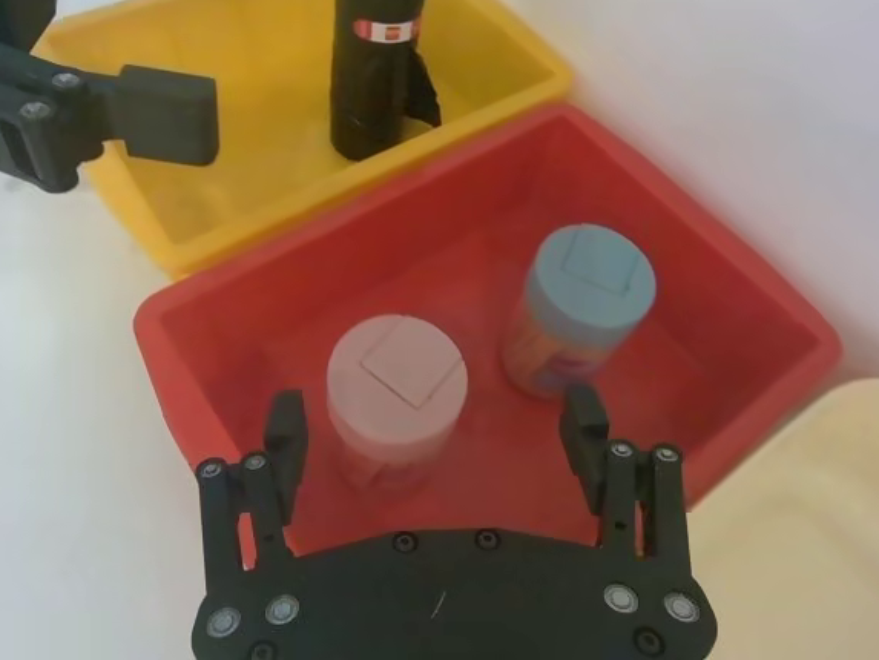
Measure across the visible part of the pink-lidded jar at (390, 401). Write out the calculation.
Real span: about 4.6 cm
Edge pixels: (329, 401), (464, 401)
Apparent span = 464 - 329 = 135 px
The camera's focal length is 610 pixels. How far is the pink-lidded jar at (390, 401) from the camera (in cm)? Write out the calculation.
Depth = focal length * real span / apparent span = 610 * 4.6 / 135 = 20.8 cm
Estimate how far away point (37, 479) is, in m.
0.262
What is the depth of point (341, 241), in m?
0.269
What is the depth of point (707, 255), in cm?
27.6
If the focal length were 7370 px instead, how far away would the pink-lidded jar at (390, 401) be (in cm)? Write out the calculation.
Depth = focal length * real span / apparent span = 7370 * 4.6 / 135 = 251.1 cm
